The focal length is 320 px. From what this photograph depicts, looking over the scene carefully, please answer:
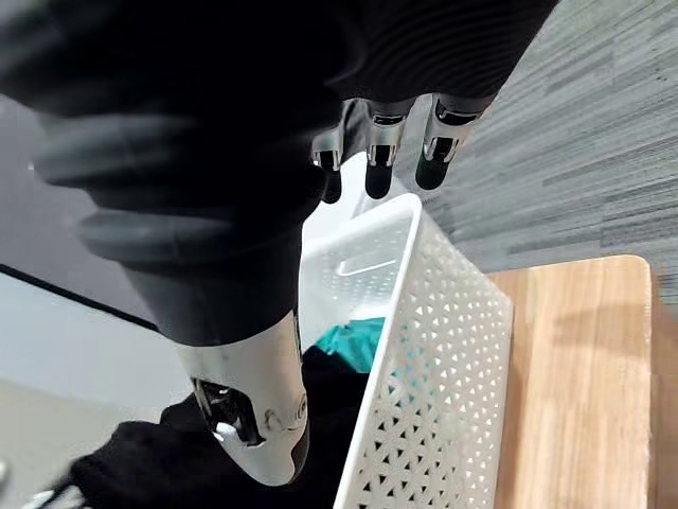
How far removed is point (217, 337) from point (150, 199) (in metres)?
0.03

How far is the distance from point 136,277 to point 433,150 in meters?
0.14

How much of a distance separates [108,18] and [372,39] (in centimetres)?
4.6

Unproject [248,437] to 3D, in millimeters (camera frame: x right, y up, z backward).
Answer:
(-20, -41, -76)

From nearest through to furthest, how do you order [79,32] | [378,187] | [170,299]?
[79,32]
[170,299]
[378,187]

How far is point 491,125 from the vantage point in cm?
102.8

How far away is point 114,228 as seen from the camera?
2.22 inches

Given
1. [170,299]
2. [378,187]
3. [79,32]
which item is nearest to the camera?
[79,32]

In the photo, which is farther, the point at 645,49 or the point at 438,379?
the point at 645,49

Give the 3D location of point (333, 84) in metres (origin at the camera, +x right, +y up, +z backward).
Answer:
(0.000, 0.035, -0.060)

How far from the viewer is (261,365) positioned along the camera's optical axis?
0.07 meters

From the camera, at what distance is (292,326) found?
0.08 meters

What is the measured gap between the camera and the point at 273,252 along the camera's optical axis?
0.06 meters

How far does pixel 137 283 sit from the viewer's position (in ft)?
0.20

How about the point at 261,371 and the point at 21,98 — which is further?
the point at 261,371

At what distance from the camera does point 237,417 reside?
0.241 ft

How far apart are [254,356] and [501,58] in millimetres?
95

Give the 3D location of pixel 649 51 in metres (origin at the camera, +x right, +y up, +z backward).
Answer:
(0.839, 0.566, -0.801)

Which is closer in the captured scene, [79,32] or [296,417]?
[79,32]

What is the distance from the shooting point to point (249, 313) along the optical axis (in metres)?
0.07

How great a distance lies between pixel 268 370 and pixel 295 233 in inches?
1.27

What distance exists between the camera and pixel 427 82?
0.270ft

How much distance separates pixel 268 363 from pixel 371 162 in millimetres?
134
